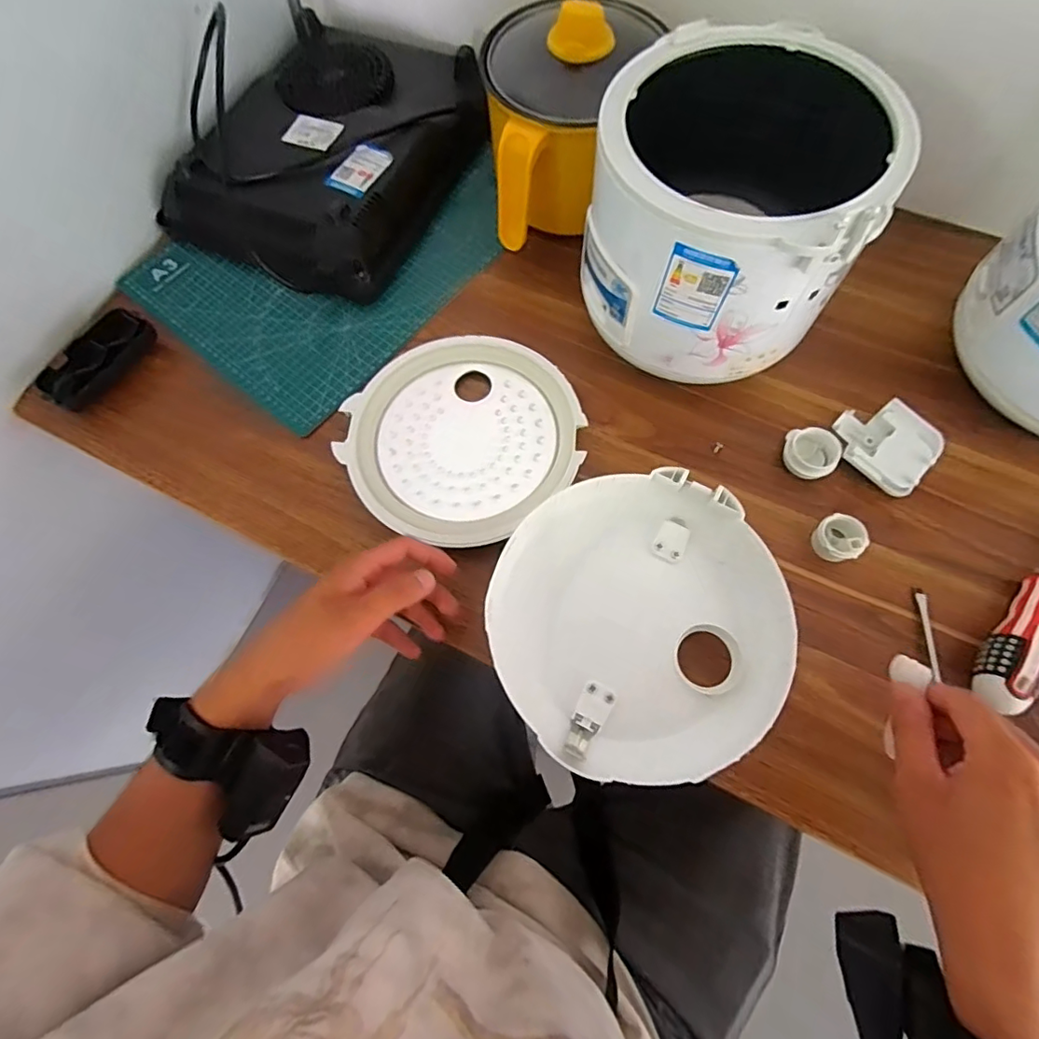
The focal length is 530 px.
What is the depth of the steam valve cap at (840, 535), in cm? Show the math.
Opposite edges: (810, 538), (870, 538)
Physical size ~ 4.7 cm
Apparent size = 870 - 810 = 60 px
Depth = focal length * physical size / apparent size = 530 * 4.7 / 60 = 41.5 cm
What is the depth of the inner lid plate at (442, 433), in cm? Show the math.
Opposite edges: (331, 451), (586, 452)
Physical size ~ 22.4 cm
Apparent size = sqrt((586 - 331)**2 + (452 - 451)**2) = 255 px
Depth = focal length * physical size / apparent size = 530 * 22.4 / 255 = 46.6 cm
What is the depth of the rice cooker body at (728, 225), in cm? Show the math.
Opposite edges: (740, 25), (740, 380)
Physical size ~ 28.1 cm
Apparent size = 380 - 25 = 355 px
Depth = focal length * physical size / apparent size = 530 * 28.1 / 355 = 42.0 cm
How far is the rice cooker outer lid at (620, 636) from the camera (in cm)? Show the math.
Opposite edges: (660, 466), (660, 786)
Physical size ~ 22.9 cm
Apparent size = 786 - 466 = 320 px
Depth = focal length * physical size / apparent size = 530 * 22.9 / 320 = 37.9 cm
